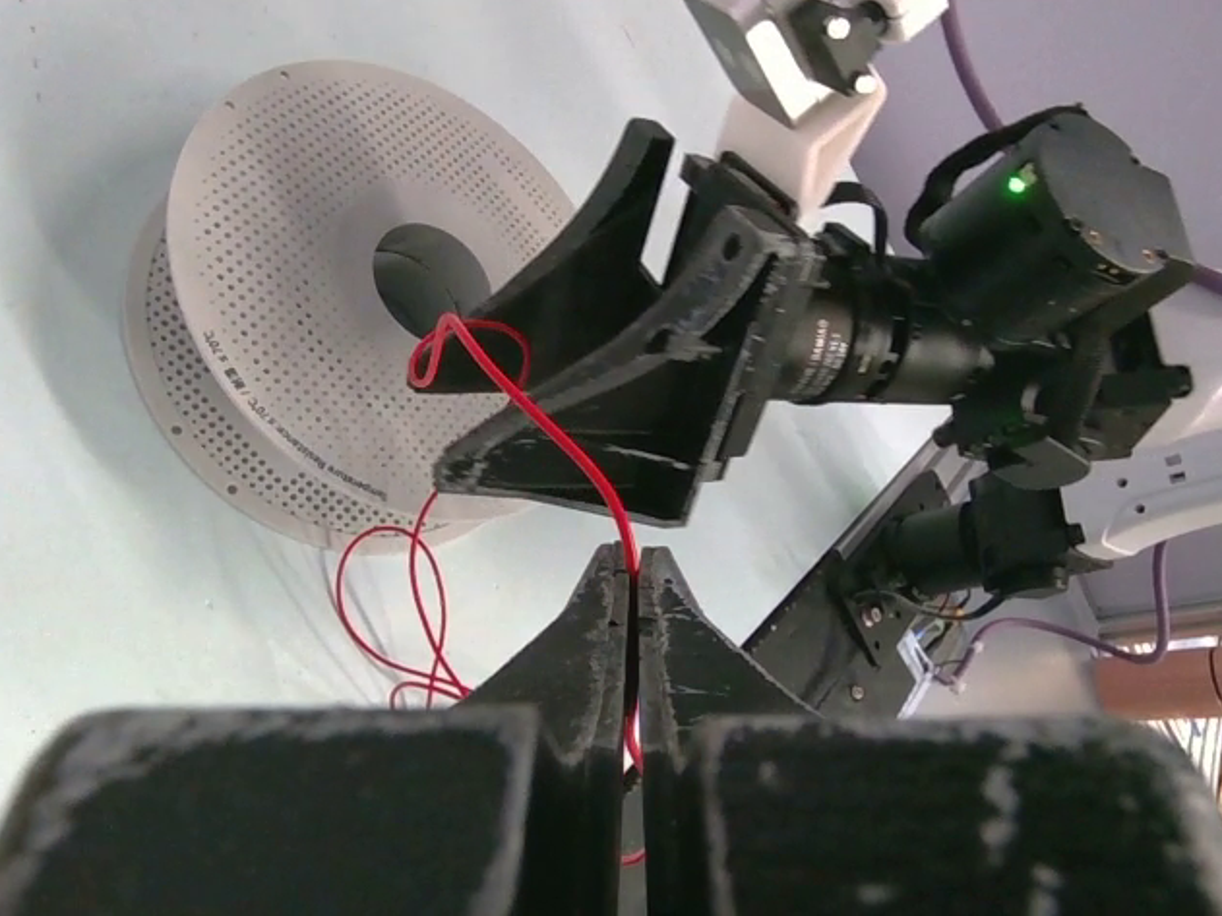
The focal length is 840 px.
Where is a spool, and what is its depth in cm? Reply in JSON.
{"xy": [281, 277], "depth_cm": 29.3}
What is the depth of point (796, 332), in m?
0.242
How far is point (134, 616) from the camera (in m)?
0.291
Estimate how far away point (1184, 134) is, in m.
0.678
